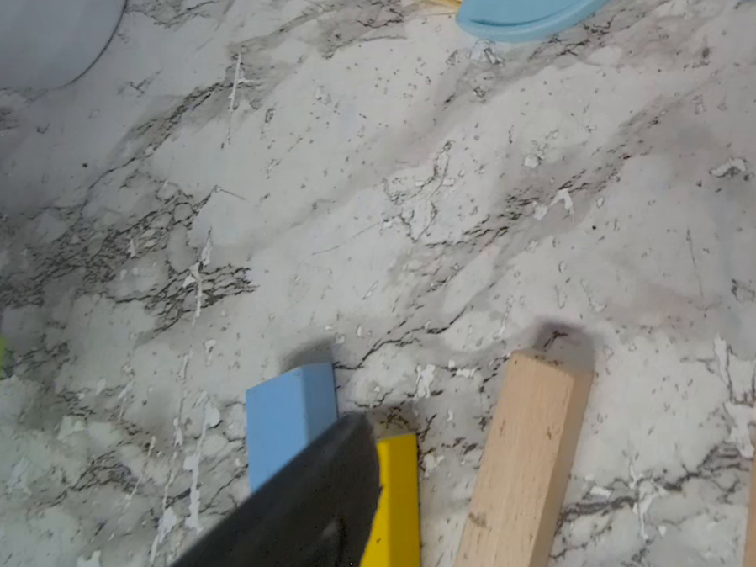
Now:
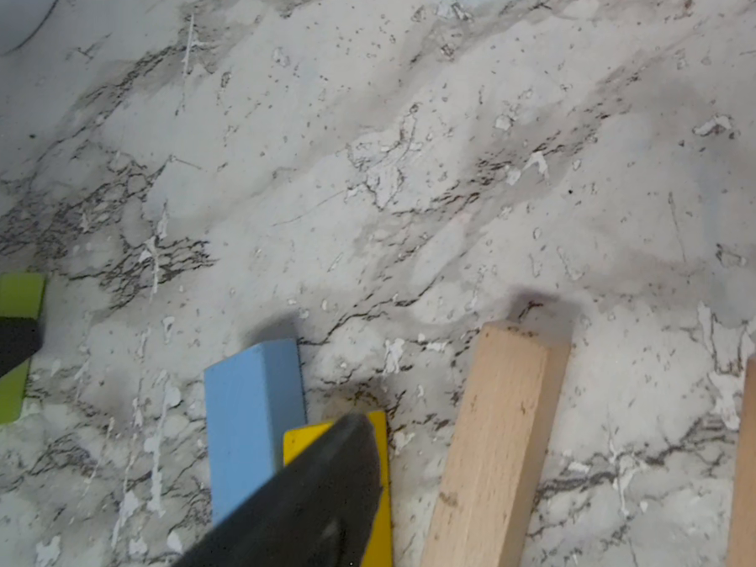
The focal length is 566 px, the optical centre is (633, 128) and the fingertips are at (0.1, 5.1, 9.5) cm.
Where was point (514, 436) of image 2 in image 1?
[540, 460]
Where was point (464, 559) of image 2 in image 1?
out of view
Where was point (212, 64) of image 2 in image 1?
[257, 100]
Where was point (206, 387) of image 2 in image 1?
[245, 408]
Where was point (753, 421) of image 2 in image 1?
out of view
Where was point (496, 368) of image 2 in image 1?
[524, 394]
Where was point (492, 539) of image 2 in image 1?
[518, 559]
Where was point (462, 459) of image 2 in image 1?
[491, 481]
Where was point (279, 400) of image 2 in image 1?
[317, 421]
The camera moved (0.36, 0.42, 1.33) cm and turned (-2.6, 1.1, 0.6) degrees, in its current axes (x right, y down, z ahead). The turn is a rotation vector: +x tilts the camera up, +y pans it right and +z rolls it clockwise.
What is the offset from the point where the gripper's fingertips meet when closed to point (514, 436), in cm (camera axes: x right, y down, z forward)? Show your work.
Same point in image 1: (540, 460)
Lens distortion: small
With the camera's turn undone = (540, 460) rotated by (2.6, -1.1, -0.6) degrees = (535, 428)
Parallax in x = 535 - 514 = 21 px
Pixels from centre = 535 - 633 = -98 px
Depth = (focal length * move right - pixels from centre * move ahead) / parallax = (566 * 0.36 - (-98) * 1.33) / 21 = (203.76 - (-130.34)) / 21 = 334.1 / 21 = 15.9 cm
Right of the camera ≈ -3.4 cm
Down from the camera ≈ 8.1 cm
Offset = (right, down, depth) - fingertips = (-3.4, 8.1, 15.9) - (0.1, 5.1, 9.5) = (-3.5, 3.0, 6.4) cm
Between the fingers? no
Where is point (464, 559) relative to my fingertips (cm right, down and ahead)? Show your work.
Same point in image 1: out of view, so can't triangulate
Depth ≈ 15.9 cm
Right of the camera ≈ -4.8 cm
Down from the camera ≈ 11.3 cm
Offset = (right, down, depth) - fingertips = (-4.8, 11.3, 15.9) - (0.1, 5.1, 9.5) = (-4.9, 6.2, 6.4) cm
Between the fingers? no
